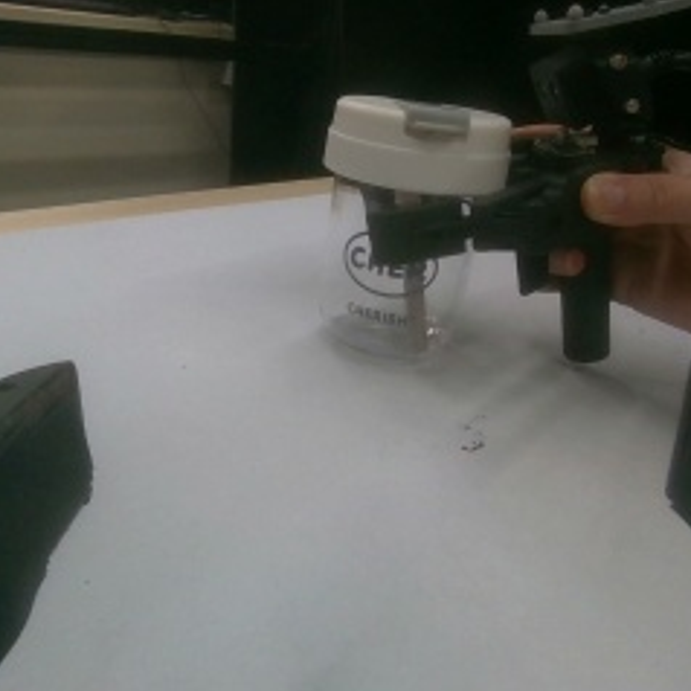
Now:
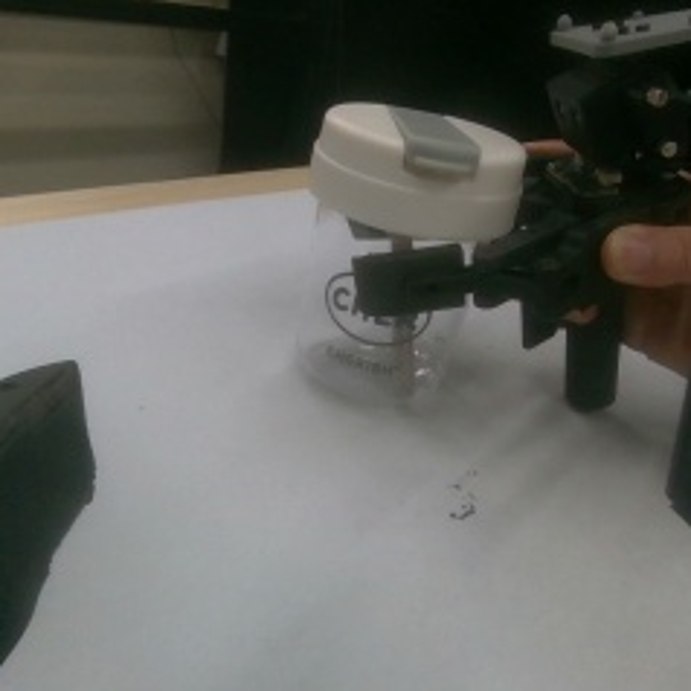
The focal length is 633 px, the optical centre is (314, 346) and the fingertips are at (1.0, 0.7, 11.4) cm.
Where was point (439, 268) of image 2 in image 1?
[442, 216]
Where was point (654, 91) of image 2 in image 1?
[615, 56]
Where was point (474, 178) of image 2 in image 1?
[466, 138]
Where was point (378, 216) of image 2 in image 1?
[387, 176]
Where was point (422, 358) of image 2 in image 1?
[432, 318]
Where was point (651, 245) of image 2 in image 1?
[624, 188]
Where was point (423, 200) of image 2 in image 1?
[424, 159]
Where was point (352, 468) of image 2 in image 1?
[373, 410]
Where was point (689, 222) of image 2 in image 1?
[657, 171]
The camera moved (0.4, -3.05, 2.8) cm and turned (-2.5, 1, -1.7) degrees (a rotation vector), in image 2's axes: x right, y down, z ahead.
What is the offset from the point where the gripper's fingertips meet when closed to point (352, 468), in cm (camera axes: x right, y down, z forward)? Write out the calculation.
Match in image 1: (373, 410)
Lens distortion: small
Without the rotation = (373, 410) rotated by (2.5, -1, 1.7) degrees = (360, 384)
Parallax in y = 384 - 468 = -84 px
Pixels from centre = 384 - 346 = 38 px
Depth = (focal length × move down - pixels from centre × move ahead) / parallax = (633 × (-3.05) - 38 × 2.8) / (-84) = (-1930.65 - 106.4) / (-84) = -2037.05 / (-84) = 24.3 cm
Right of the camera = (x - centre x) × depth / focal length = (352 - 314) × 24.3 / 633 = 1.5 cm
Down from the camera = (y - centre y) × depth / focal length = (468 - 346) × 24.3 / 633 = 4.7 cm
Offset = (right, down, depth) - fingertips = (1.5, 4.7, 24.3) - (1.0, 0.7, 11.4) = (0.5, 4.0, 12.9) cm
Would closing now pinch that exact spot? no
